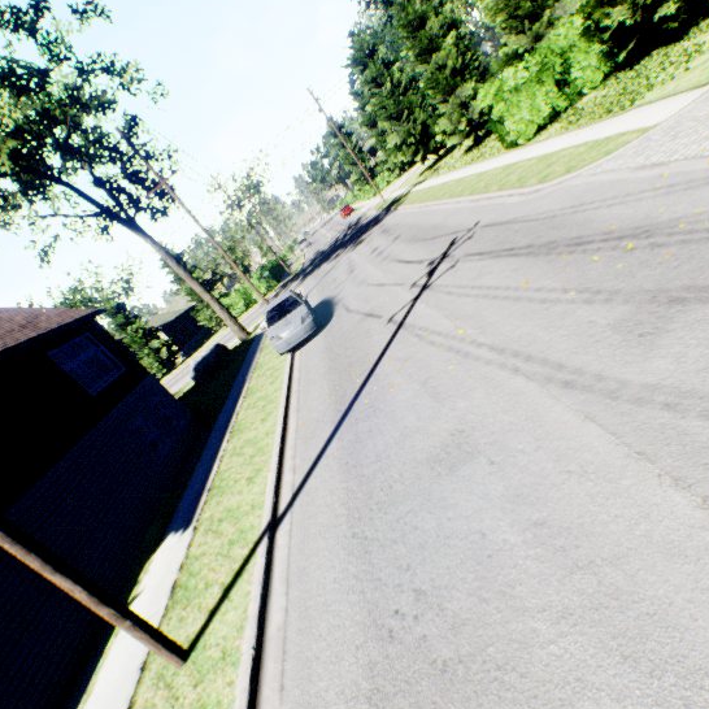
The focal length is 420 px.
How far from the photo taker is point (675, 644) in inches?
99.3

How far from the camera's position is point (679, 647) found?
2503 mm

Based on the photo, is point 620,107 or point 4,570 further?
point 620,107

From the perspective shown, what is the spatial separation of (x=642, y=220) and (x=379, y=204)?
3747 centimetres

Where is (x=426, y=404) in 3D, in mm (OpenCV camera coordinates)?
(1118, 785, 6506)

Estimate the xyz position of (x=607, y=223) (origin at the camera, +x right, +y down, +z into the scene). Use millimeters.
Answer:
(4403, -2276, 7382)

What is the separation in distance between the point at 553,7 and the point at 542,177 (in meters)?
15.8

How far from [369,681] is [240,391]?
12.7 metres

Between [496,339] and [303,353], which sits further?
[303,353]

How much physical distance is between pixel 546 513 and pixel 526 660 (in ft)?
3.94

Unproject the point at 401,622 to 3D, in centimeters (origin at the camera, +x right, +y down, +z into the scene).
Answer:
(43, 247, 380)

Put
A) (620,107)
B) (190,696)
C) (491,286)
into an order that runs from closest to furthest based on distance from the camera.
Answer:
(190,696) < (491,286) < (620,107)

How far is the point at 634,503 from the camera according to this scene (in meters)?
3.34

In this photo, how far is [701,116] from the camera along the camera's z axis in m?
8.32

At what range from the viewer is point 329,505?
19.8 feet

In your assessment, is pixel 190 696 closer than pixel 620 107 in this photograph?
Yes

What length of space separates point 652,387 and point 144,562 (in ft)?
32.2

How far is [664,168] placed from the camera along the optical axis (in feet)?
25.1

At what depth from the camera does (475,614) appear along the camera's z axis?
343 cm

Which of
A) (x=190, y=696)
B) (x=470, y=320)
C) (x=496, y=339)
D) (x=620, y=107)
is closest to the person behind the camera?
(x=190, y=696)

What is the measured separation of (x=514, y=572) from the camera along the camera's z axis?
3504 mm

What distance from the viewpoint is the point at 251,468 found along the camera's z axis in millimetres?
8786

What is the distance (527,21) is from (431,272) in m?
19.5
